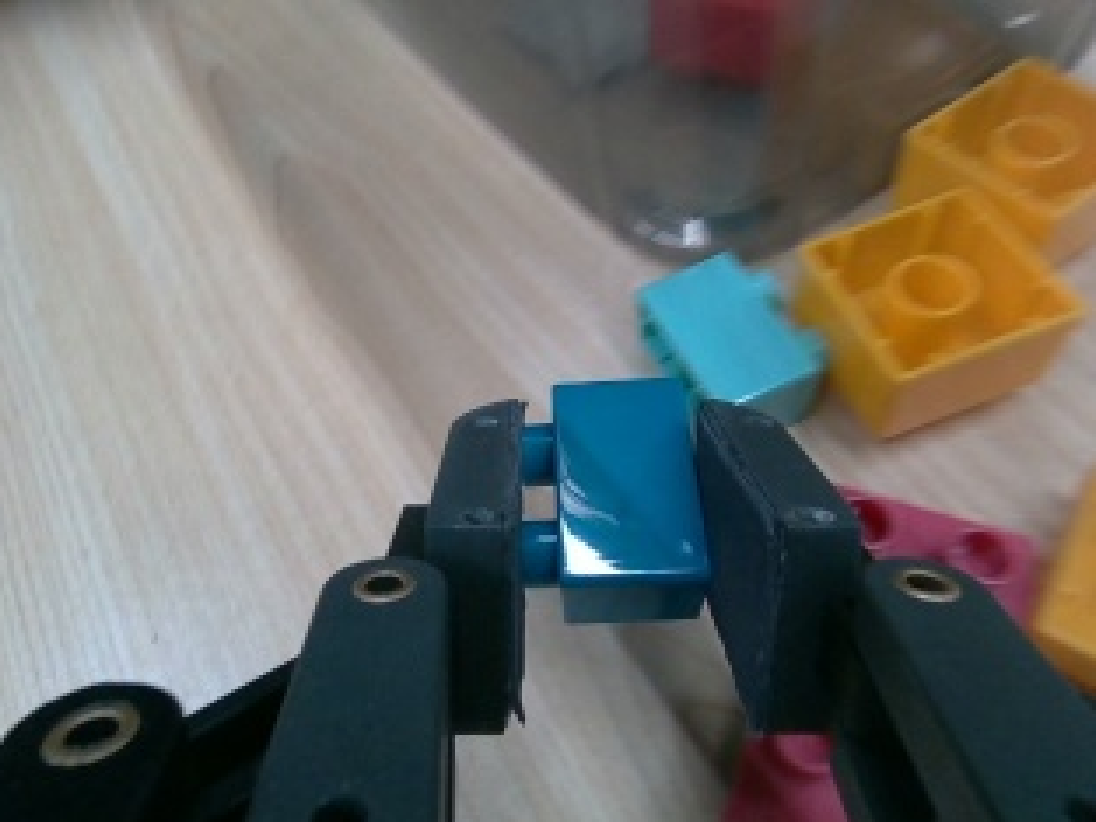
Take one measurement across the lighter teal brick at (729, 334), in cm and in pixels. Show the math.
Real size: about 3.5 cm
Endpoints: (670, 275), (806, 411)
Size in pixels = sqrt((806 - 670)^2 + (411 - 275)^2) = 192 px
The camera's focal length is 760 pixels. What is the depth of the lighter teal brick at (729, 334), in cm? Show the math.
Distance = focal length * real size / size in pixels = 760 * 3.5 / 192 = 13.9 cm
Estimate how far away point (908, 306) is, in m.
0.123
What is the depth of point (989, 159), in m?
0.138
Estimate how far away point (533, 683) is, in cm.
12.2
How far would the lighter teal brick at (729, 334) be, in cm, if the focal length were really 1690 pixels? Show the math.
Distance = focal length * real size / size in pixels = 1690 * 3.5 / 192 = 30.8 cm
